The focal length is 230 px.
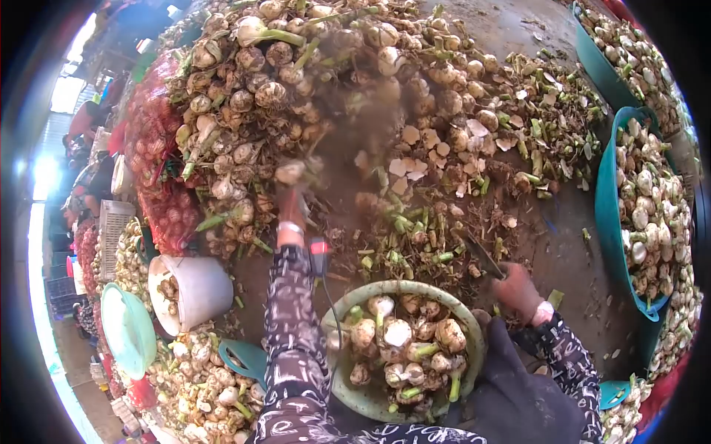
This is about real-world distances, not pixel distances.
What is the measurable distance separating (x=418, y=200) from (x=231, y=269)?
1.999 ft

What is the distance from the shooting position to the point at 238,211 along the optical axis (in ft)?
1.721

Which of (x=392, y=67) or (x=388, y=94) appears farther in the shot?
(x=388, y=94)

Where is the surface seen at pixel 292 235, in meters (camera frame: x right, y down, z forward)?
(-0.131, 0.001, 0.419)

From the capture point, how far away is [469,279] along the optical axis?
47.4 cm

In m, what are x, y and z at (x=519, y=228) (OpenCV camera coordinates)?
(0.368, -0.017, 0.440)

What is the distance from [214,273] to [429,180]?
0.650 m

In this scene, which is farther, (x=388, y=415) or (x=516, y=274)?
(x=388, y=415)

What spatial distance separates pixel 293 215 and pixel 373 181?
211 mm

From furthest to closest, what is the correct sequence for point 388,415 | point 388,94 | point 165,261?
point 165,261
point 388,415
point 388,94

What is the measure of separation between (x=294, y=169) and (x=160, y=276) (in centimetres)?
57.9

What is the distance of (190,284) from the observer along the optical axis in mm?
479

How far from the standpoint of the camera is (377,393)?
46.3 centimetres

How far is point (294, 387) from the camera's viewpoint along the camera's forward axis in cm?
20.5

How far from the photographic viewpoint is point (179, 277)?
461mm

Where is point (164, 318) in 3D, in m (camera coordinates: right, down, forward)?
(-0.644, 0.272, 0.496)

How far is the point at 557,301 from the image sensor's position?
0.398 meters

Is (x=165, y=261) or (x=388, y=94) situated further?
(x=165, y=261)

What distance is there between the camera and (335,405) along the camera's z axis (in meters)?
0.418

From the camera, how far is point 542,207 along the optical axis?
0.419 metres

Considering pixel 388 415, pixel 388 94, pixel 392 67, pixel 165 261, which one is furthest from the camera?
pixel 165 261

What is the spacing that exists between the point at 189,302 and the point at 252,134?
47.5 centimetres

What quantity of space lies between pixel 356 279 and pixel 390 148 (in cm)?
31.4
